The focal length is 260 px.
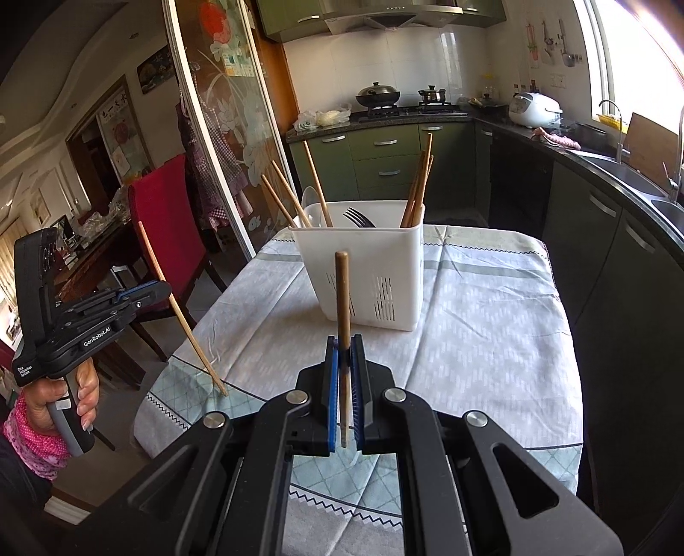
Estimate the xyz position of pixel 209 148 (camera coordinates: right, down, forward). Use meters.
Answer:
(-0.480, -0.493, 0.792)

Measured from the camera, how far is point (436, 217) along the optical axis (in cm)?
185.3

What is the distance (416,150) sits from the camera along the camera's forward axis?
1.552m

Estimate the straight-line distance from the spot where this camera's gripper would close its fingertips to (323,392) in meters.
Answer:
0.044

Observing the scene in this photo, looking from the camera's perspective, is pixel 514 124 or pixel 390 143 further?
pixel 390 143

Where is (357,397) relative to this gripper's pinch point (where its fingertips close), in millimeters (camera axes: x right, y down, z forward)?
(5, 3, -45)

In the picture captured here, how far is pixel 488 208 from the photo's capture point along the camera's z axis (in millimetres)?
1514

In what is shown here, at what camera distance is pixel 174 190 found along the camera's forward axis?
97.8cm

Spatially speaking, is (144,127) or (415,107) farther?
(144,127)

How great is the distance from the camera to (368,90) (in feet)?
4.801

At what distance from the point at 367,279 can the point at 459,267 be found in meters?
0.203

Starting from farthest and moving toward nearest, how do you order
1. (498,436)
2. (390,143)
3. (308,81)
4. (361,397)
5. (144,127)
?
(144,127)
(308,81)
(390,143)
(361,397)
(498,436)

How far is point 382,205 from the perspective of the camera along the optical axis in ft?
0.949

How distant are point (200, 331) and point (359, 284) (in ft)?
1.020

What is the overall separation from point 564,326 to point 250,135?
4.669ft

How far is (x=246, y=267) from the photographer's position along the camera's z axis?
0.546 meters

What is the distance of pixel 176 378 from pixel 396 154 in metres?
1.724

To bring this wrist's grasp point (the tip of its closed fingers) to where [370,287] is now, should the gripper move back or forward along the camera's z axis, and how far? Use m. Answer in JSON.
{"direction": "forward", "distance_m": 0.172}

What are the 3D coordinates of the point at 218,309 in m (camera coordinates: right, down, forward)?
(-0.228, 0.050, 0.458)

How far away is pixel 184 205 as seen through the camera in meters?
1.096

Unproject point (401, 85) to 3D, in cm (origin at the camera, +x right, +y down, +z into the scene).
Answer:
(49.7, -158.0, 164.3)

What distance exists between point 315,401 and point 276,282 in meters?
0.417

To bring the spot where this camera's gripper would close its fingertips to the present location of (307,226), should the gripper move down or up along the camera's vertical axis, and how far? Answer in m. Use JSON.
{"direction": "up", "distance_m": 0.103}

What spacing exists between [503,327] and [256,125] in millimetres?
1460

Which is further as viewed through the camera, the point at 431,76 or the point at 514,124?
the point at 431,76

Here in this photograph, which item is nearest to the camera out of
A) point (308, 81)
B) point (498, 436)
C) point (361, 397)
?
point (498, 436)

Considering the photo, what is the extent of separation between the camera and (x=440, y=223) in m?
1.801
